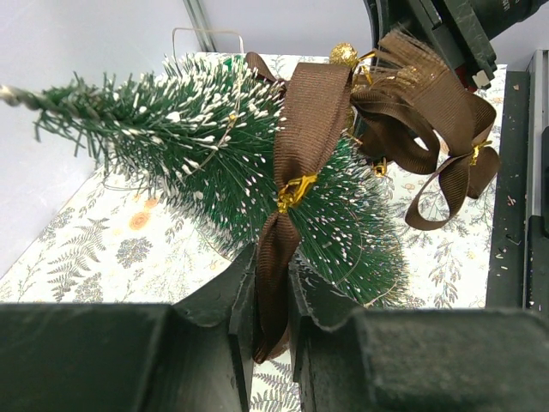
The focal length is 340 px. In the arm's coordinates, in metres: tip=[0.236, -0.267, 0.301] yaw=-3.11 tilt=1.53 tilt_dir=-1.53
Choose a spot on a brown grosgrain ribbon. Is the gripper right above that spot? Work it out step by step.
Brown grosgrain ribbon: at (317, 98)
Spot straight below the gripper: (271, 252)
Gap right in the picture ≈ 0.029 m
Gap up in the picture ≈ 0.018 m
Picture right, in the arm's axes = (cos(yaw), sin(yaw)) = (cos(-3.11), sin(-3.11)) = (-1.000, -0.032)
Picture up, in the arm's axes = (-sin(yaw), cos(yaw)) = (0.032, -1.000)
Move = gap right × picture right + gap up × picture up = 0.029 × (-1.000, -0.032) + 0.018 × (0.032, -1.000) = (-0.028, -0.019) m
Goal = tip + move = (0.236, -0.267) + (-0.028, -0.019) = (0.208, -0.286) m
Distance to move = √((-0.028)² + (-0.019)²) = 0.034 m
Lined up (within 0.02 m)? 0.034 ≥ 0.02, so no
